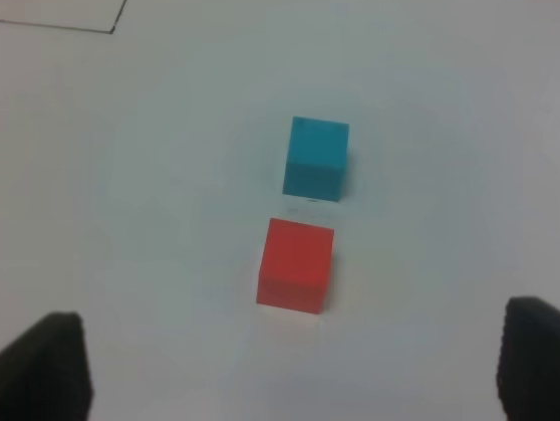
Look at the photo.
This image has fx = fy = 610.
Q: Distance, please: fingertips to the blue cube near <316, 156>. Use centimetres. Return JSON.
A: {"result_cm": 29.6}
